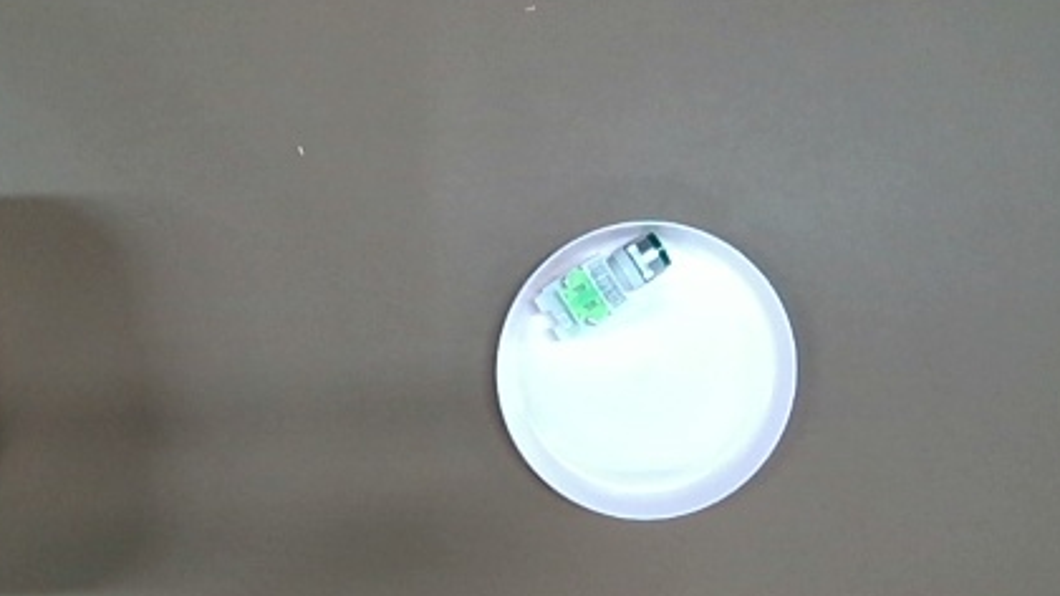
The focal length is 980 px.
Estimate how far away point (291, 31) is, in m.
0.602
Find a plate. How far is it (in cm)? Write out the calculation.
Position in the image: (647, 415)
Edges: (498, 371), (796, 371)
Span in the image = 796 - 498 = 298 px
Real span ≈ 18.4 cm
Depth = focal length × real span / span in the image = 980 × 18.4 / 298 = 60.5 cm
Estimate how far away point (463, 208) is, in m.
0.611
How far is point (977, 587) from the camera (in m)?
0.627
